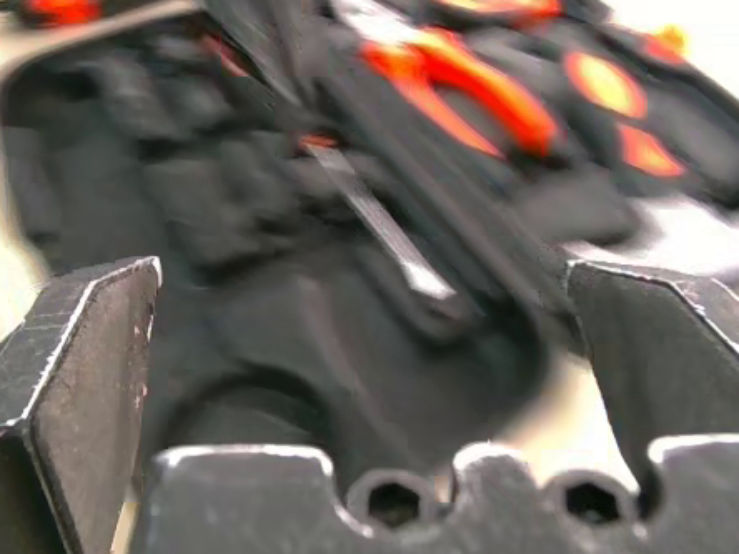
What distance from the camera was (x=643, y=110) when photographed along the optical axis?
0.955 ft

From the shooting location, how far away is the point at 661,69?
30.9 cm

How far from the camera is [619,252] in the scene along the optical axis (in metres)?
0.249

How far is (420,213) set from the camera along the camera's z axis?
0.252 metres

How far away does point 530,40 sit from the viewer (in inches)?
12.49

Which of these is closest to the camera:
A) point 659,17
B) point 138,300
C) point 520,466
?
point 520,466

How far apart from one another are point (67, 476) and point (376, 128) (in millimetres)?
226

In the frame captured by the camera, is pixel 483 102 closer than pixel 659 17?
Yes

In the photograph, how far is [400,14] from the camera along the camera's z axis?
328 mm

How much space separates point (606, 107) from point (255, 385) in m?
0.188

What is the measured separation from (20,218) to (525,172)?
0.195m

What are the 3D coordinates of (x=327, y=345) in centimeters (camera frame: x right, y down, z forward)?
(-1.4, 2.2, 21.2)

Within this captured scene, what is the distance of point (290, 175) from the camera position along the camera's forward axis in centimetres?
25.7

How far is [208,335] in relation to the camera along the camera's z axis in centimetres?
21.9

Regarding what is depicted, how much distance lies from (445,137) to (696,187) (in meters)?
0.100

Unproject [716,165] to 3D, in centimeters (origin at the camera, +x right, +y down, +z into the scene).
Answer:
(14.2, -4.6, 27.9)

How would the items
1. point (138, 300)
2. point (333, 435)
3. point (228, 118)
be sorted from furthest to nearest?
point (228, 118)
point (333, 435)
point (138, 300)

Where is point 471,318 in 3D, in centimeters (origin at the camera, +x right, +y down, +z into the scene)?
(3.5, 1.4, 23.3)

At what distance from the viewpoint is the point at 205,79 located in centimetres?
29.7

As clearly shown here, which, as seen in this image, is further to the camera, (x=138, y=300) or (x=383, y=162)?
(x=383, y=162)

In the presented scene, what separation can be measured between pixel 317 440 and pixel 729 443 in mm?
156

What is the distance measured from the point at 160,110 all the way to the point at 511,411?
19.4cm

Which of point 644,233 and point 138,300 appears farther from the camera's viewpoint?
point 644,233
